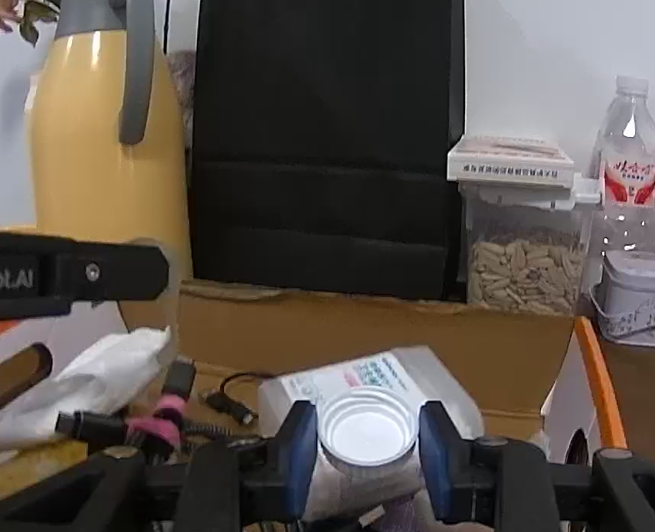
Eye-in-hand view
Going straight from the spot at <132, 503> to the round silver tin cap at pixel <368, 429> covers 0.15 meters.
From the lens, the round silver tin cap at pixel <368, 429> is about 0.22 meters away.
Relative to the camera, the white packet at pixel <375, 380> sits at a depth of 0.25 meters.
